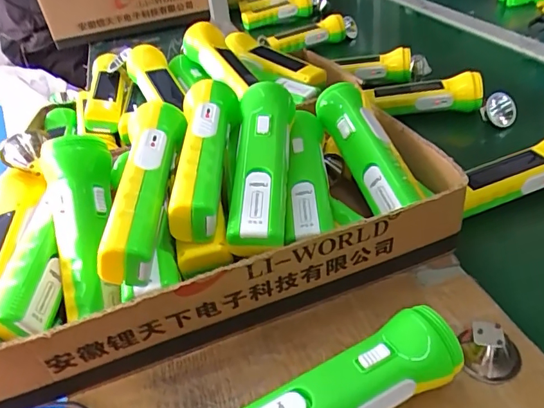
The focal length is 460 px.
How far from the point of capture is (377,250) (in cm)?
37.2

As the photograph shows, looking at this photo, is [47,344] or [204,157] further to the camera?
[204,157]

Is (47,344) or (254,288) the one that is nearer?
(47,344)

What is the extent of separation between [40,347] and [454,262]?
0.34 meters

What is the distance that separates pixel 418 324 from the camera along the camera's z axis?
304mm

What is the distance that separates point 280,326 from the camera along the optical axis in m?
0.38

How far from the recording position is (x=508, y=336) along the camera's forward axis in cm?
33.6

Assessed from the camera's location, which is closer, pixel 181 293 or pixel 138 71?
pixel 181 293

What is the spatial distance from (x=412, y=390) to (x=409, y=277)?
0.430 ft

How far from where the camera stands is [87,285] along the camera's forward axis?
1.106ft

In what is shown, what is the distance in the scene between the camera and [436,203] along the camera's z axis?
0.37 m

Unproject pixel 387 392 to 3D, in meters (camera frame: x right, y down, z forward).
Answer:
(0.071, 0.116, 0.283)

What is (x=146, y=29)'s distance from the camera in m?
1.07

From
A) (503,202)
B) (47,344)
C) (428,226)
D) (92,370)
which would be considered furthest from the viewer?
(503,202)

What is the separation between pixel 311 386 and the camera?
29.1 centimetres

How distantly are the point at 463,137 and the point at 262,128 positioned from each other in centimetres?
38.2

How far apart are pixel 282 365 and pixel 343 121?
22.8cm

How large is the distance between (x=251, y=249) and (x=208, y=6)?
93.5cm

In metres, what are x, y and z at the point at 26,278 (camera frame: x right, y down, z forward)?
(-0.176, 0.054, 0.329)

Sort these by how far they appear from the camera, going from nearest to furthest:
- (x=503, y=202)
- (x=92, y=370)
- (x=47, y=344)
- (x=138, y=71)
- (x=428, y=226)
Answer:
(x=47, y=344)
(x=92, y=370)
(x=428, y=226)
(x=503, y=202)
(x=138, y=71)

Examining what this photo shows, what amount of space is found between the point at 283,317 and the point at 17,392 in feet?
0.66

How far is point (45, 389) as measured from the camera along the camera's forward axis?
331 mm

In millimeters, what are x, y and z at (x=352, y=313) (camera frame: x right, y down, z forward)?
(66, 90, 380)
